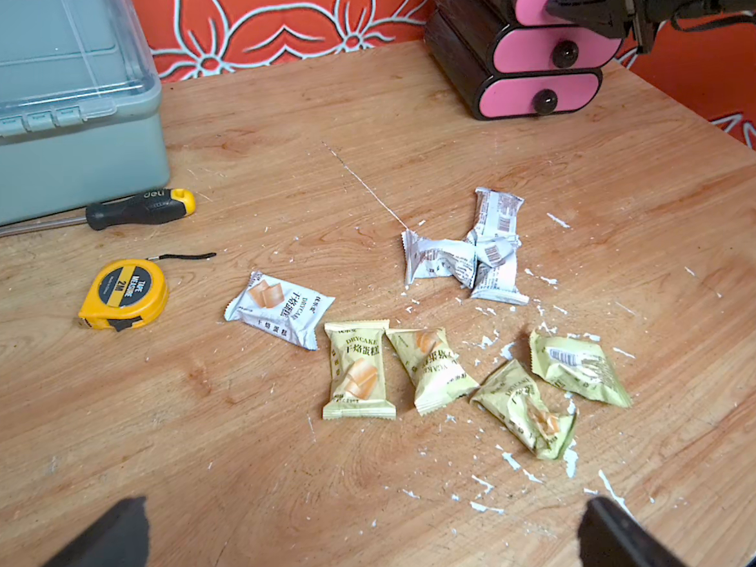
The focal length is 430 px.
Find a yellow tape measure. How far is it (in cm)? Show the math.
Position in the image: (126, 301)
Edges: (86, 295), (168, 295)
Apparent span = 168 − 86 = 82 px
Actual span ≈ 6.4 cm
Distance = focal length × actual span / apparent span = 430 × 6.4 / 82 = 33.6 cm
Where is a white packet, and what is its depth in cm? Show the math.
Position in the image: (276, 306)
Edges: (240, 295), (318, 322)
Apparent span = √((318 − 240)² + (322 − 295)²) = 83 px
Actual span ≈ 7.3 cm
Distance = focal length × actual span / apparent span = 430 × 7.3 / 83 = 37.8 cm
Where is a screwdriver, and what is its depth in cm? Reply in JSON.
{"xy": [155, 207], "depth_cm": 41.8}
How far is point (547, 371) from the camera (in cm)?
34.8
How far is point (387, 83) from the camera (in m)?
0.631
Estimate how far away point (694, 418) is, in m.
0.351
